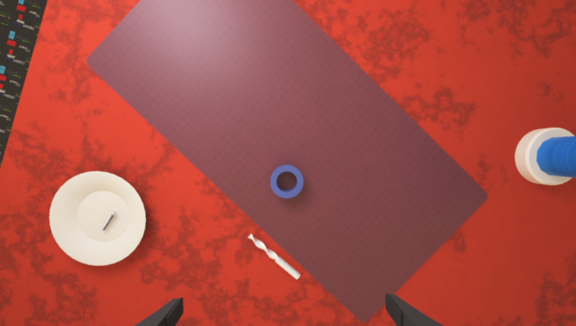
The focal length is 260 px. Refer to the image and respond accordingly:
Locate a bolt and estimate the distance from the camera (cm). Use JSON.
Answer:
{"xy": [109, 219], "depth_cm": 41.4}

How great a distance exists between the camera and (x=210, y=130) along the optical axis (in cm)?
41.8

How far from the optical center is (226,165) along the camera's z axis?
420 millimetres

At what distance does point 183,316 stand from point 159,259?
0.103 metres

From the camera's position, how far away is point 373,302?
0.432 metres

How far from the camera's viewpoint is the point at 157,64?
1.353ft

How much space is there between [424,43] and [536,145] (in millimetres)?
233

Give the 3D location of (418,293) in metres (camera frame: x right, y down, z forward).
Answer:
(0.215, 0.216, 0.435)

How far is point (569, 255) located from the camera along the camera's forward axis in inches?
17.15

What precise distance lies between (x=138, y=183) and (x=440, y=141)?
0.492 meters

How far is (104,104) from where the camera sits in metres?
0.415

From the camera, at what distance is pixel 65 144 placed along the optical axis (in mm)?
417

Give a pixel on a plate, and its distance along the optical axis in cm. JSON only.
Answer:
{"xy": [91, 214], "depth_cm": 41.8}

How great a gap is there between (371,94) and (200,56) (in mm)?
277

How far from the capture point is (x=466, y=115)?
424 mm

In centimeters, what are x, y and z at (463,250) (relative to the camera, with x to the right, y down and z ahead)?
(28.9, 14.5, 43.3)
